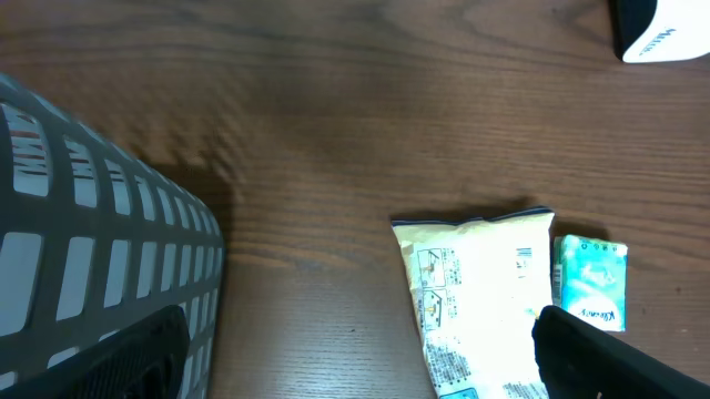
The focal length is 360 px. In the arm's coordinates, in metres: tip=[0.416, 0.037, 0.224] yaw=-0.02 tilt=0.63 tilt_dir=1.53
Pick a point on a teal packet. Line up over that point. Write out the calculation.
Teal packet: at (590, 259)
Spot straight below the gripper: (351, 281)
Offset right in the image: about 0.199 m
Offset up in the image: about 0.020 m
Image right, in the arm's axes = (cos(yaw), sin(yaw)) = (cos(-0.02), sin(-0.02)) = (1.000, -0.020)
Image up, in the arm's axes = (-sin(yaw), cos(yaw)) = (0.020, 1.000)
Move = offset right * image right + offset up * image up = 0.199 * (1.000, -0.020) + 0.020 * (0.020, 1.000) = (0.199, 0.016) m
New position = tip + move = (0.416, 0.037) + (0.199, 0.016) = (0.615, 0.053) m
Length of the move = sqrt(0.199^2 + 0.016^2) = 0.200 m
Lined up already (within 0.02 m)? 0.200 >= 0.02, so no
